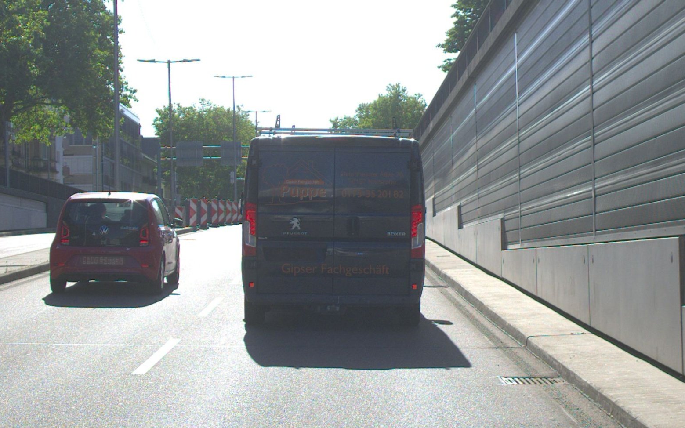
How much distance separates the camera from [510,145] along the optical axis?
2363cm

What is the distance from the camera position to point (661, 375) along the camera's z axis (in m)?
11.7

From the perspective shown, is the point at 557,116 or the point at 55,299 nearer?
the point at 557,116

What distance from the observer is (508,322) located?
17598mm

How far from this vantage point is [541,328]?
16031 mm

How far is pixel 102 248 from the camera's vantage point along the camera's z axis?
68.4ft

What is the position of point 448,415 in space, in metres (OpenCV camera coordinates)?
(0.75, 1.41, 10.60)

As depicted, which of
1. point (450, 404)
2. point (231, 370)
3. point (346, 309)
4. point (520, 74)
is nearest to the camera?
point (450, 404)

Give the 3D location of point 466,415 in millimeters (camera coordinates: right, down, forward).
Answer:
(860, 1395, 10452)

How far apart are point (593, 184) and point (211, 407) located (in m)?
6.22

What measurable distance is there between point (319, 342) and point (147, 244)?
613 centimetres

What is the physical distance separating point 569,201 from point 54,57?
212 ft

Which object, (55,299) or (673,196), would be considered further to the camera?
(55,299)

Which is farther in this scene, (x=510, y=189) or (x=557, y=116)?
(x=510, y=189)

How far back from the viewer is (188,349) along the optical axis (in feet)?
48.5

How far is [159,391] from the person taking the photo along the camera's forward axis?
1160 cm

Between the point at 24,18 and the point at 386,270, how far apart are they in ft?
192

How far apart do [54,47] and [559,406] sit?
6617cm

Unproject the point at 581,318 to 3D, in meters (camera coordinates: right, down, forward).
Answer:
(2.66, 1.16, 16.71)

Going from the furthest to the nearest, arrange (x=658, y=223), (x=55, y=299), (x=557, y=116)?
(x=55, y=299) > (x=557, y=116) > (x=658, y=223)

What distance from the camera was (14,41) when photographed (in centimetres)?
7274

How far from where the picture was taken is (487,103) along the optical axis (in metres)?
27.4

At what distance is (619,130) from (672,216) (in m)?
2.45
